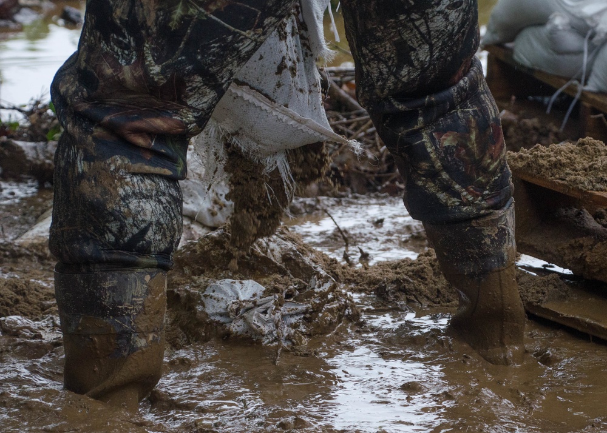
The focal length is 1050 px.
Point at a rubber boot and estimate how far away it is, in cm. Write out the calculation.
Pixel: (484, 282)
Endpoints: (470, 221), (502, 364)
Apparent span = √((502 − 470)² + (364 − 221)²) = 147 px
Actual span ≈ 24.1 cm
Distance from the camera = focal length × actual span ÷ apparent span = 1050 × 24.1 ÷ 147 = 172.1 cm
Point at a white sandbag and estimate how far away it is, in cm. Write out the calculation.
Pixel: (554, 48)
Endpoints: (515, 39), (593, 56)
Apparent span = √((593 − 515)² + (56 − 39)²) = 80 px
Actual span ≈ 23.2 cm
Distance from the camera = focal length × actual span ÷ apparent span = 1050 × 23.2 ÷ 80 = 304.5 cm
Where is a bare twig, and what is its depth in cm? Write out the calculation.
Pixel: (338, 228)
Endpoints: (325, 208), (348, 245)
Apparent span = √((348 − 325)² + (245 − 208)²) = 44 px
Actual span ≈ 9.7 cm
Distance from the camera = focal length × actual span ÷ apparent span = 1050 × 9.7 ÷ 44 = 231.5 cm
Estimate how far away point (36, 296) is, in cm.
201.4
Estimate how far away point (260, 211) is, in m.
1.938
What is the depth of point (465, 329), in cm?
179.4
